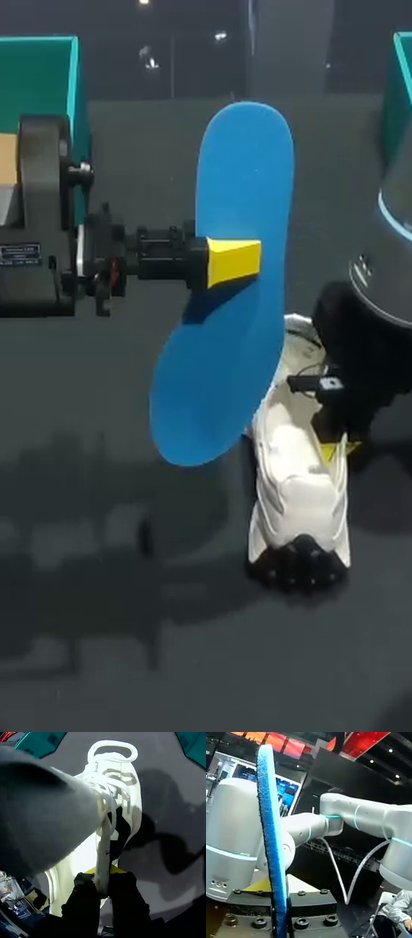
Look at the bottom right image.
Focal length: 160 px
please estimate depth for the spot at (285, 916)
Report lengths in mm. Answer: About 91mm.
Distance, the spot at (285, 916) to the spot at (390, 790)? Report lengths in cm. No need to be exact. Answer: About 278cm.
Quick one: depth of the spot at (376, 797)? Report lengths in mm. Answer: About 2371mm.
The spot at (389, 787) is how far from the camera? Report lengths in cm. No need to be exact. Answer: About 236cm.
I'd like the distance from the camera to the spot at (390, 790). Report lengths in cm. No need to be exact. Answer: About 238cm.
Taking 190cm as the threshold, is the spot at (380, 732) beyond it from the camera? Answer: Yes.
